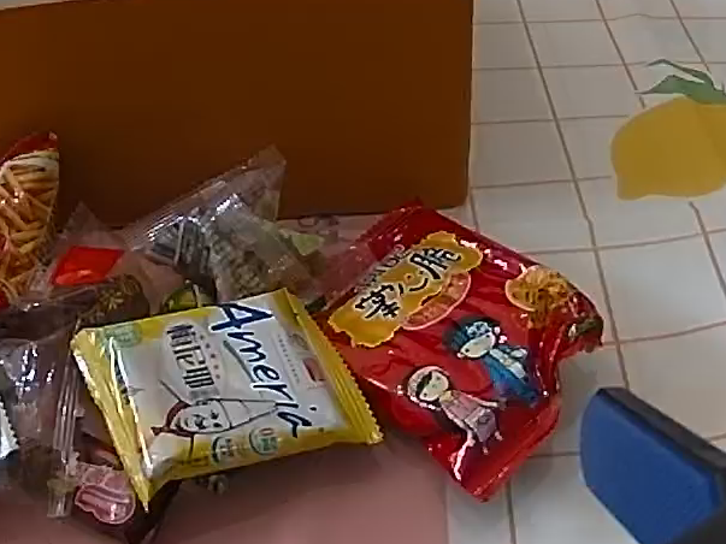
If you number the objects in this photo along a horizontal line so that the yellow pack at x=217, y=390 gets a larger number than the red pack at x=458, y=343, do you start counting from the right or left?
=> right
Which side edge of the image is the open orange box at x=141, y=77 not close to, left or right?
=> right
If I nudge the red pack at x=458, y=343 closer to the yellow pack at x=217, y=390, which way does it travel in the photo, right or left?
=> left
